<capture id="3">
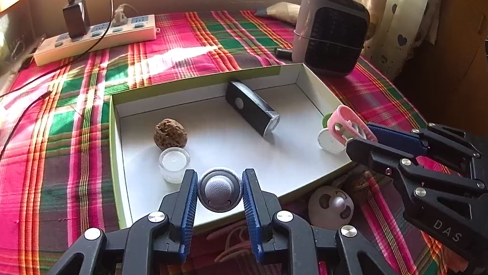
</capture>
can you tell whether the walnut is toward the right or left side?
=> Left.
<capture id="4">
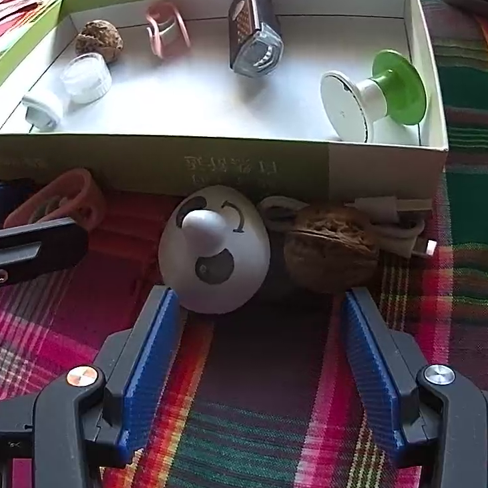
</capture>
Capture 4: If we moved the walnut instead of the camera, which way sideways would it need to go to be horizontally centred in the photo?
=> Left.
